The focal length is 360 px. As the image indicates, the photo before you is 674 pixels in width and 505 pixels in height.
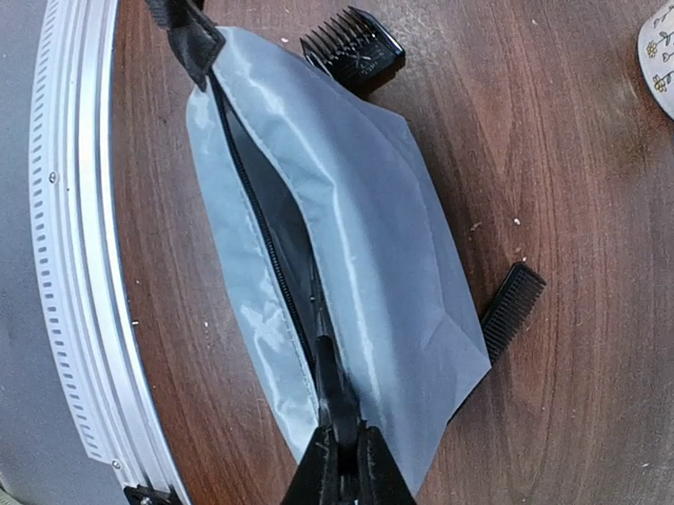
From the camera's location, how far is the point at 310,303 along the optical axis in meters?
0.12

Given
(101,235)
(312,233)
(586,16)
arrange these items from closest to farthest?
(312,233) < (586,16) < (101,235)

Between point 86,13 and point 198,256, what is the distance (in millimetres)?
285

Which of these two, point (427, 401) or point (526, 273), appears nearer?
point (427, 401)

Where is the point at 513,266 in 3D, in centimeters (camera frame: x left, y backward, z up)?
(-9.7, -18.6, -0.9)

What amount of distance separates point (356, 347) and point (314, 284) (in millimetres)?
24

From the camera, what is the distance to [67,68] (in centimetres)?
24.0

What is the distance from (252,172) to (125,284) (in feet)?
0.63

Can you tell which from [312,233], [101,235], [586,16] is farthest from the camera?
[101,235]

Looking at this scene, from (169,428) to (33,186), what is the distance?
26.2 centimetres

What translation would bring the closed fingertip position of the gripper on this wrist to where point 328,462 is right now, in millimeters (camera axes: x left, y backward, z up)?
(5, 19, 5)

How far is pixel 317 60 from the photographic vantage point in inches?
7.53

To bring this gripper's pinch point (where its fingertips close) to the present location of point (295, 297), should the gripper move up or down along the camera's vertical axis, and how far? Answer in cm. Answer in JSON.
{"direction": "up", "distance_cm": 3.9}

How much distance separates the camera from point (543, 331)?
186 mm

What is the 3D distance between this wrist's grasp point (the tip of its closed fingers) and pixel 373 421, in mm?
10

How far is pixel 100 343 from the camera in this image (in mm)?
248

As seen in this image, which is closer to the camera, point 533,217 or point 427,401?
point 427,401

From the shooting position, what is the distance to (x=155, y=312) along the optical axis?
0.771ft

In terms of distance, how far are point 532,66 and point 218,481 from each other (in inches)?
14.78

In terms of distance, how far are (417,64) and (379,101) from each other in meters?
0.03

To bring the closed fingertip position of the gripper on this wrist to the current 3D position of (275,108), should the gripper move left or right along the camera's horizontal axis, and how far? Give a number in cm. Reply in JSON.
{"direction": "left", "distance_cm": 2.2}

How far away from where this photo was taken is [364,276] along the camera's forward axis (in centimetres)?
10.1

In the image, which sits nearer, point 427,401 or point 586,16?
point 427,401

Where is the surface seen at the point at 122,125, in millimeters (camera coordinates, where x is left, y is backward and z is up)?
(171, -231, 97)

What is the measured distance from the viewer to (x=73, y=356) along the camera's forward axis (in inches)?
10.11

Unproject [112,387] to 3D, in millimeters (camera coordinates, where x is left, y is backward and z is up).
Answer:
(200, -250, -120)

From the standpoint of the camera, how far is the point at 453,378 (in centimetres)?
14.2
